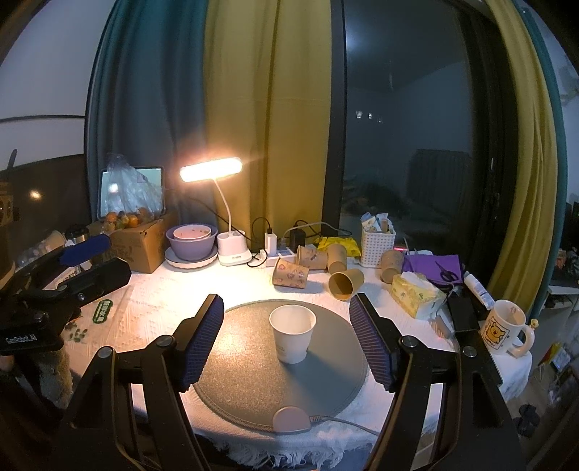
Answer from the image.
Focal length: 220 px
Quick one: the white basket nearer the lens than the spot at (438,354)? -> no
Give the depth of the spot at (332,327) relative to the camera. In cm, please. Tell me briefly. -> About 41.7 cm.
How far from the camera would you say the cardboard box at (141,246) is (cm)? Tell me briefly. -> The camera is 52.0 cm from the cardboard box at (141,246).
